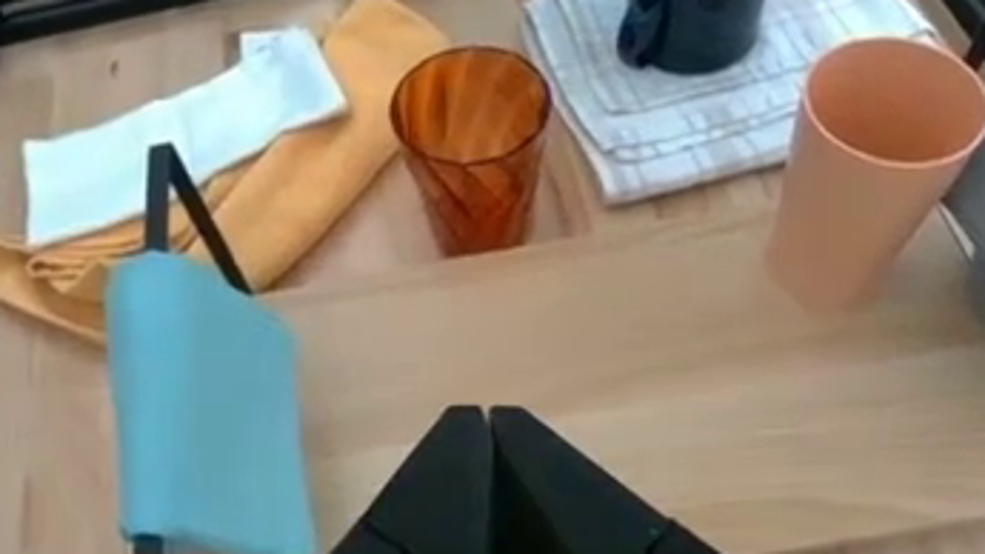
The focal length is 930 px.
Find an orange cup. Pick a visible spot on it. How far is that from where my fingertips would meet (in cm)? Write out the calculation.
Where the fingertips would meet: pixel (497, 441), depth ≈ 10.9 cm
Orange cup: pixel (895, 115), depth ≈ 43.5 cm
Ahead = object depth - fingertip depth = 43.5 - 10.9 = 32.6 cm
Right of the fingertips ≈ 22.0 cm
Down from the fingertips ≈ -9.8 cm
Straight-line distance = √(ahead² + right² + down²) = √(32.6² + 22.0² + (-9.8)²) = 40.5 cm
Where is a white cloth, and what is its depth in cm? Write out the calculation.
Location: (275, 95)
Edges: (30, 203), (323, 60)
Apparent size = √((323 - 30)² + (203 - 60)²) = 326 px
Actual size ≈ 23.0 cm
Depth = focal length · actual size / apparent size = 930 · 23.0 / 326 = 65.6 cm
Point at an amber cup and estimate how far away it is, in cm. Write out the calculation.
Location: (469, 104)
Edges: (451, 50), (516, 245)
Apparent size = √((516 - 451)² + (245 - 50)²) = 206 px
Actual size ≈ 12.2 cm
Depth = focal length · actual size / apparent size = 930 · 12.2 / 206 = 55.1 cm
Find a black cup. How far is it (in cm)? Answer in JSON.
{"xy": [692, 9], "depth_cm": 58.7}
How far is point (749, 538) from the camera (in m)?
0.441
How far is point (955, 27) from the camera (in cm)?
64.4
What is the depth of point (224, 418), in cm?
37.6
